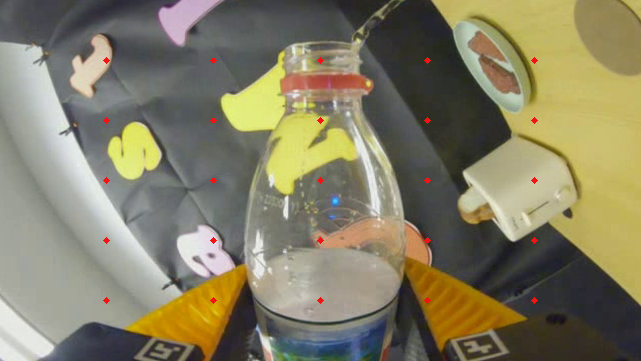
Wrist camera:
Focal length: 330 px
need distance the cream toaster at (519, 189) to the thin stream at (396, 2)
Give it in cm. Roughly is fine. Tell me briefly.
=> Around 55 cm.
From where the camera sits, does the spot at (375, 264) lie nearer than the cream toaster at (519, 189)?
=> yes
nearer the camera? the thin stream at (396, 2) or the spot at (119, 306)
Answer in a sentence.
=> The thin stream at (396, 2) is closer to the camera.
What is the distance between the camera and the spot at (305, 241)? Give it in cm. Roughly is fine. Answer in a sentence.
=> I'd estimate 10 cm.
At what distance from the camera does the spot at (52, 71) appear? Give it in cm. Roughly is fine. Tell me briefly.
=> About 104 cm.
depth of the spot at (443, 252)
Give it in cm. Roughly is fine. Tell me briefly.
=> Estimated at 91 cm.
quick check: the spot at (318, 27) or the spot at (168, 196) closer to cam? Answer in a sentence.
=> I'd say the spot at (318, 27).
